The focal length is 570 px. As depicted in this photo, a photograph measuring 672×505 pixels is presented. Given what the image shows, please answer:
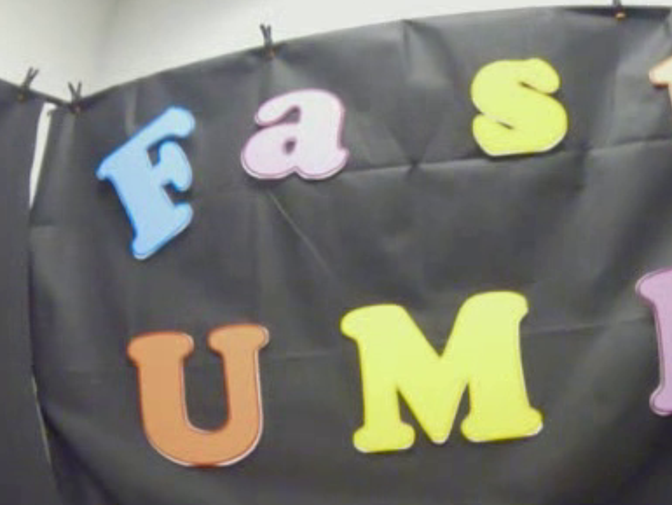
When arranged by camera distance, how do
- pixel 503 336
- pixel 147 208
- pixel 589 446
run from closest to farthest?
pixel 589 446
pixel 503 336
pixel 147 208

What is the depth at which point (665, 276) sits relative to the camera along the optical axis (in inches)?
37.03

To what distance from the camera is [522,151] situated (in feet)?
3.607

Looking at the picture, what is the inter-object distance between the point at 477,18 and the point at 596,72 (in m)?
0.325

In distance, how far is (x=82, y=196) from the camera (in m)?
1.144

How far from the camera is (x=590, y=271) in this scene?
991mm

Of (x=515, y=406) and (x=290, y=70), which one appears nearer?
(x=515, y=406)

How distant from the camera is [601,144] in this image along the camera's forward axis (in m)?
1.068

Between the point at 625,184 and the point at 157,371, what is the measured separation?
1.032 metres

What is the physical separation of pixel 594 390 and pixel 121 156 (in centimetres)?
113.5

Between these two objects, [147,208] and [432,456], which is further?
[147,208]

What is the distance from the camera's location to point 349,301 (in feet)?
3.554

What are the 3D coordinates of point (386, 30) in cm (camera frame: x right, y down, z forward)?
(8.8, -61.1, 126.1)

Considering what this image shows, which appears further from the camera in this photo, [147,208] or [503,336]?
[147,208]

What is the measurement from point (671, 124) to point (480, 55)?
0.466 meters

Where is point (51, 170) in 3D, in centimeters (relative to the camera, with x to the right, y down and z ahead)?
(-65.2, -22.7, 113.3)

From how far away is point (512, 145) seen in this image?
1.108 metres

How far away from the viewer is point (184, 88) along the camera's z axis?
4.104 ft

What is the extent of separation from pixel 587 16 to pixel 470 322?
920 millimetres

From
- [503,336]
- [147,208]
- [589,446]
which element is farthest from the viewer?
[147,208]

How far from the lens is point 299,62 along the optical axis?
127.3 cm

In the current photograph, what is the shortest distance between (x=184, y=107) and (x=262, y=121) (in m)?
0.200

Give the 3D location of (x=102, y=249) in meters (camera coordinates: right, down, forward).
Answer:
(-0.505, -0.025, 1.125)
